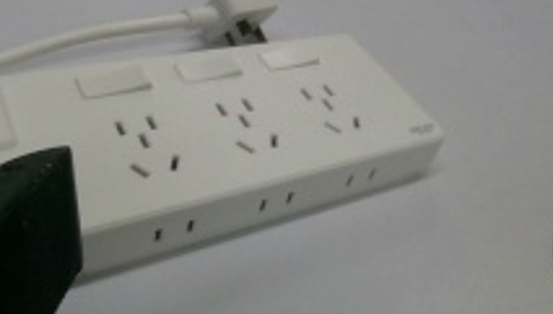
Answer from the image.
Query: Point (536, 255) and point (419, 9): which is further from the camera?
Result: point (419, 9)
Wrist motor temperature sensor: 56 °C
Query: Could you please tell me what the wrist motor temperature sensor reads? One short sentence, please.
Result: The wrist motor temperature sensor reads 56 °C.
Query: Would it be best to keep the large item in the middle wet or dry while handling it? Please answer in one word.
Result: Dry
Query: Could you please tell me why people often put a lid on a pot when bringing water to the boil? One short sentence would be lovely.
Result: A lid traps heat and steam, so the water boils sooner.
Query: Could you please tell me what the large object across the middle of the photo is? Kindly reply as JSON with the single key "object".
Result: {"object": "power strip"}
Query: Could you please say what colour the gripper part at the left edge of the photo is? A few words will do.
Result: Black or very dark
